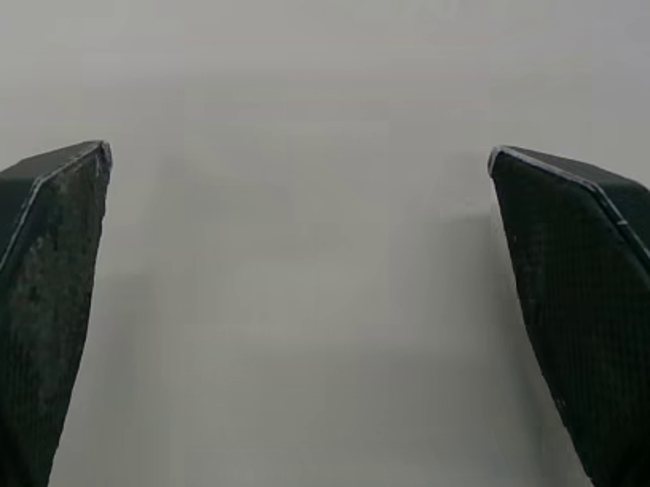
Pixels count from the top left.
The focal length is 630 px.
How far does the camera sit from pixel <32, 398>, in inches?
The camera is 2.6 in from pixel <32, 398>.
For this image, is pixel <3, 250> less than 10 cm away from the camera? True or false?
True
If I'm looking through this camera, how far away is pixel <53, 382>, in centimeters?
Looks like 7.2 cm.
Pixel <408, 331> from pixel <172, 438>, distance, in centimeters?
Best guess: 4.2 cm.
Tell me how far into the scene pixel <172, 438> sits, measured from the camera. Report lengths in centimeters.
10.1 cm, roughly.
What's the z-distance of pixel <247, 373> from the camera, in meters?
Maybe 0.106 m.
